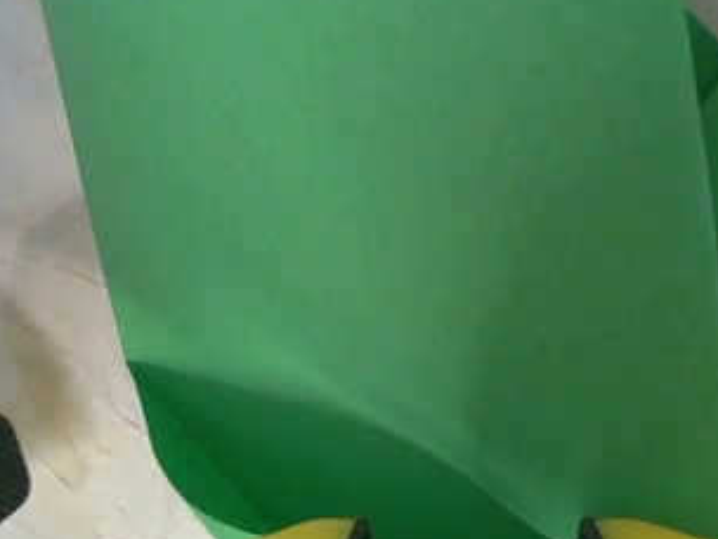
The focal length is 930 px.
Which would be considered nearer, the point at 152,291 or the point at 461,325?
the point at 461,325

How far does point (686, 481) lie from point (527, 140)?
0.125 ft

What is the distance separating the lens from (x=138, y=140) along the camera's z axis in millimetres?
130

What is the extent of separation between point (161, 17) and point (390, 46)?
36 millimetres

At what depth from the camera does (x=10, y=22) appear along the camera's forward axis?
14.0cm

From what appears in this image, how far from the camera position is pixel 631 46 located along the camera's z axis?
0.083 metres

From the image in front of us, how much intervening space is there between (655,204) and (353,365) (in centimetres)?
4.5

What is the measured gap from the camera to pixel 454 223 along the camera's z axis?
0.101 m

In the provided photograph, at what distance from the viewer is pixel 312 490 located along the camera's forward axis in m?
0.129

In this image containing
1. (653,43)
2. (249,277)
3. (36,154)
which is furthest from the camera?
(36,154)

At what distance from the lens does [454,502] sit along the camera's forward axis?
0.369 ft

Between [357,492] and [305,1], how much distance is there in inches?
2.46

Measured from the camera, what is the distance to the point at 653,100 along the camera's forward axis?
8.3 centimetres

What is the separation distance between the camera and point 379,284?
110 millimetres

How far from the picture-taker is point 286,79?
0.110 meters

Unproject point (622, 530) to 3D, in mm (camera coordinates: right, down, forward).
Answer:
(24, 24, 84)

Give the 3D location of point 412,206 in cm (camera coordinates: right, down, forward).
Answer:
(0.6, -0.7, 10.4)

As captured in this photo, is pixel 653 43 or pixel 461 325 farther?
pixel 461 325

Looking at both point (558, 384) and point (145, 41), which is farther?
point (145, 41)

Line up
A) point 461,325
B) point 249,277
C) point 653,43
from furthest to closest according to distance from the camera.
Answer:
point 249,277, point 461,325, point 653,43

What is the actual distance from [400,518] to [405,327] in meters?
0.027

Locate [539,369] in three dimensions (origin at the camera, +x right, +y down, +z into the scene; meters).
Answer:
(0.019, 0.011, 0.099)

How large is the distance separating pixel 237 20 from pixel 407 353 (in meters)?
0.045
